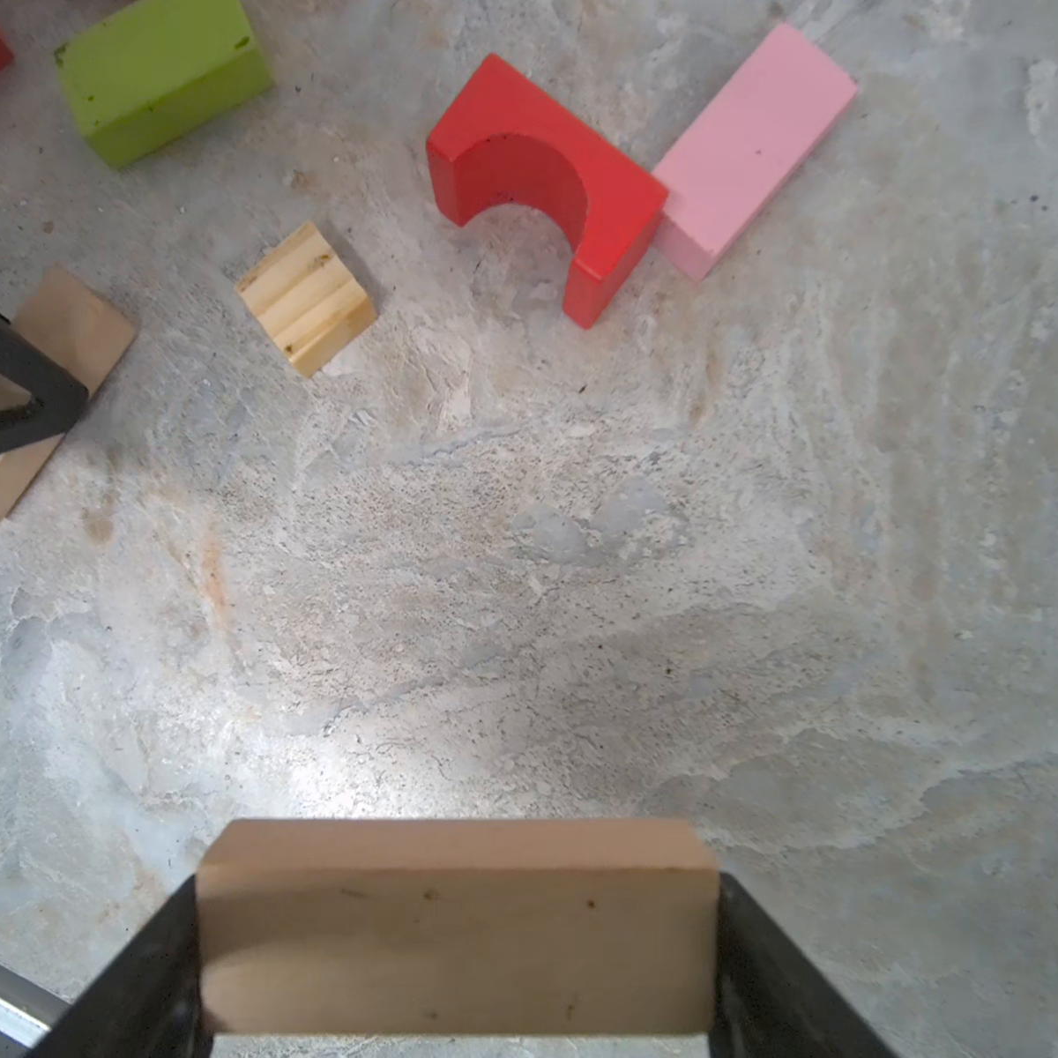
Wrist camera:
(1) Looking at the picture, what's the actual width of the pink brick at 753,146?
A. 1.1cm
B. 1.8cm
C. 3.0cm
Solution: C
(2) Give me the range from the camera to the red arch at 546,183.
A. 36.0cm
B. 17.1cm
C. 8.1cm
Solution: B
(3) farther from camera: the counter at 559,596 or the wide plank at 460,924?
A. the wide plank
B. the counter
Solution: B
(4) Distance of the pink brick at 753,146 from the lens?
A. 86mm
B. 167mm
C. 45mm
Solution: B
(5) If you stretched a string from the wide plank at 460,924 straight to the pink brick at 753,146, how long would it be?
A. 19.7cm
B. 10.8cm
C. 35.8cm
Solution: A
